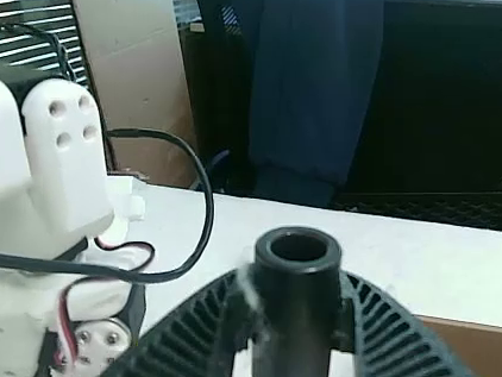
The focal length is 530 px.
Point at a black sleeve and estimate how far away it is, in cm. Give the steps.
Location: (296, 319)
Edges: (255, 313), (342, 313)
Size in the image = 342 - 255 = 87 px
Real size ≈ 2.0 cm
Depth = focal length * real size / size in the image = 530 * 2.0 / 87 = 12.2 cm
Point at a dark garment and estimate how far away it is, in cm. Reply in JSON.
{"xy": [309, 74], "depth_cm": 61.1}
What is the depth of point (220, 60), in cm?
71.3
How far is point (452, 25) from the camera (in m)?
0.60
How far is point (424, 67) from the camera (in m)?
0.64
